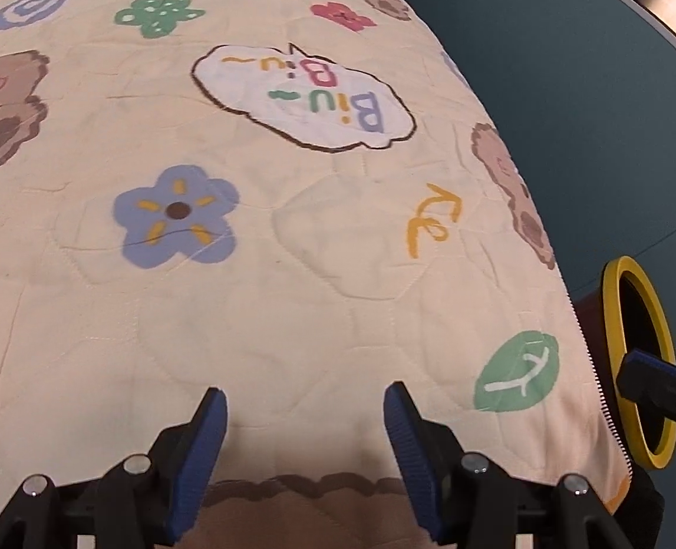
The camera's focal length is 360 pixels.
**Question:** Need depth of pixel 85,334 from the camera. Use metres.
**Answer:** 0.144

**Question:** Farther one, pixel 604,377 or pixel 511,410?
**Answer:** pixel 604,377

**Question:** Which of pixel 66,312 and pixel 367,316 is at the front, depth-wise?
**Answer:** pixel 66,312

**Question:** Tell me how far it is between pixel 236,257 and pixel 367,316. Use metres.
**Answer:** 0.081

